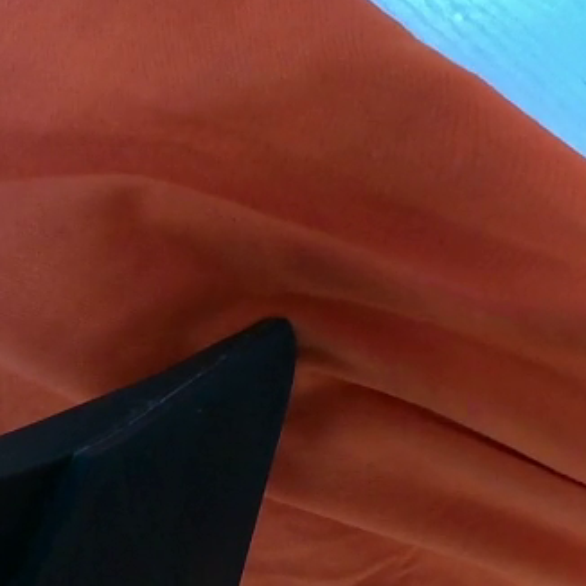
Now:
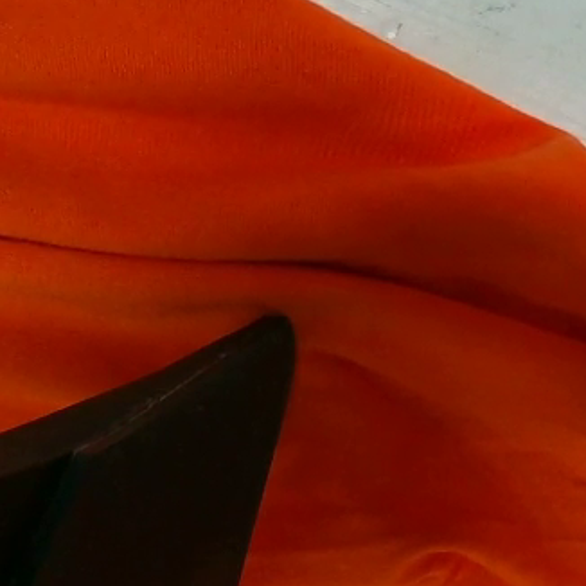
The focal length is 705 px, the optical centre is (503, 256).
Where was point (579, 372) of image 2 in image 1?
out of view
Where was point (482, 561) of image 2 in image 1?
out of view
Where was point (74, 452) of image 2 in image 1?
on the gripper
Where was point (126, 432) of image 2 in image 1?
on the gripper
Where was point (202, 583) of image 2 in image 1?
on the gripper
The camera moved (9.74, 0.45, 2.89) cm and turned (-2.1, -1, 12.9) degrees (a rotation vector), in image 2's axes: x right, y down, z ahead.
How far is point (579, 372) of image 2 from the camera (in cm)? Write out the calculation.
In image 1: out of view, so can't triangulate
Estimated depth: about 16.3 cm
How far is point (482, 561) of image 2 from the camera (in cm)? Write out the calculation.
In image 1: out of view, so can't triangulate
Estimated depth: about 17.2 cm
